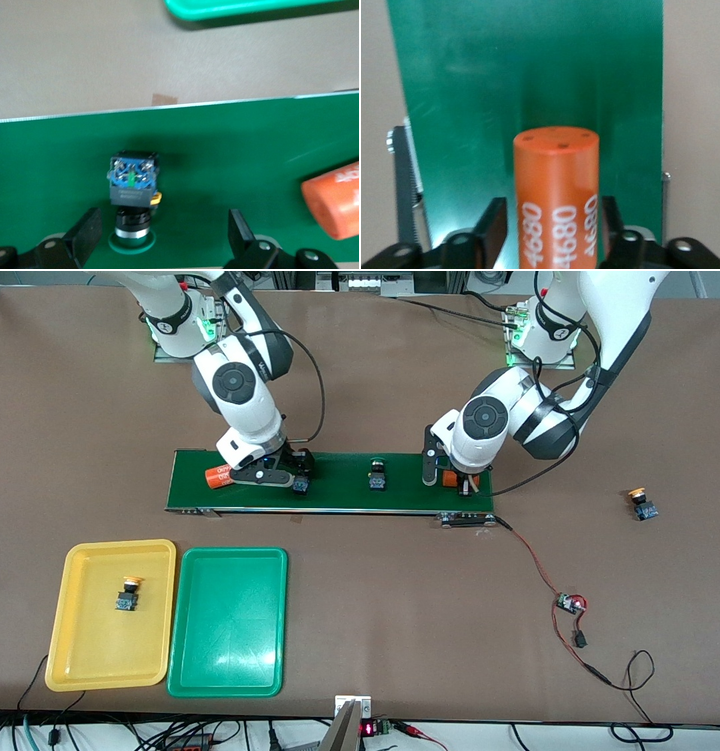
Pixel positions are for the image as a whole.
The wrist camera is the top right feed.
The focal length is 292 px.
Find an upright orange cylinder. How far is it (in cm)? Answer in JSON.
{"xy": [556, 196], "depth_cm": 13.3}
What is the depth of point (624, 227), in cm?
12.9
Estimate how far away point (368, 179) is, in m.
0.233
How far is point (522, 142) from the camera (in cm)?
14.2
